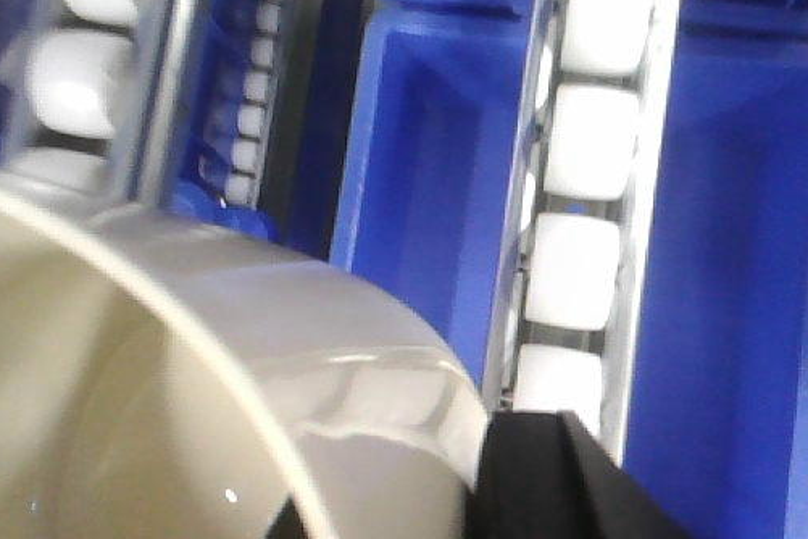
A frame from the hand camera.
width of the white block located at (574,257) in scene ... 24 mm
